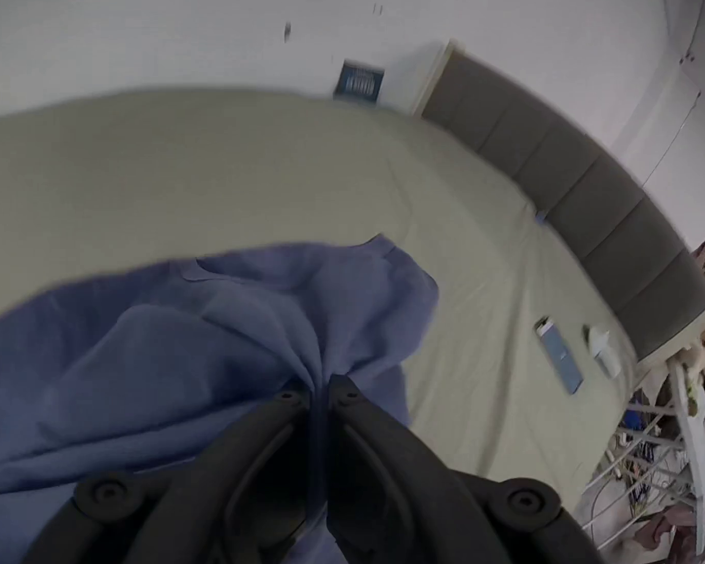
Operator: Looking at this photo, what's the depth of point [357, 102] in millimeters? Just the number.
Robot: 837
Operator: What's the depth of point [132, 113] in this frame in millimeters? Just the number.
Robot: 395
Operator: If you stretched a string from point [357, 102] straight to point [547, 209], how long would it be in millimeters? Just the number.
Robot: 670
